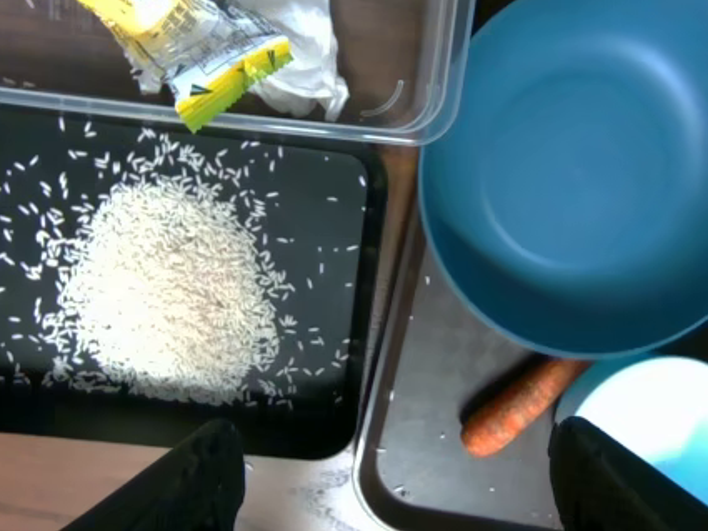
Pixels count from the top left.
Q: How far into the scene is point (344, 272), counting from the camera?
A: Point (344, 272) sits about 33.7 centimetres away.
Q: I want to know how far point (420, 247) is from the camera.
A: Estimated at 33.1 centimetres.
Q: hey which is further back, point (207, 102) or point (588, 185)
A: Probably point (588, 185).
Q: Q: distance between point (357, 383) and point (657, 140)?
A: Somewhere around 23.9 centimetres.
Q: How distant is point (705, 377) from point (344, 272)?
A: Just about 22.8 centimetres.
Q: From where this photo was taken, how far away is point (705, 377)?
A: 31.2 centimetres, roughly.
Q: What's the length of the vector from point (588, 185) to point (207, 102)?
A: Straight line: 22.7 centimetres.
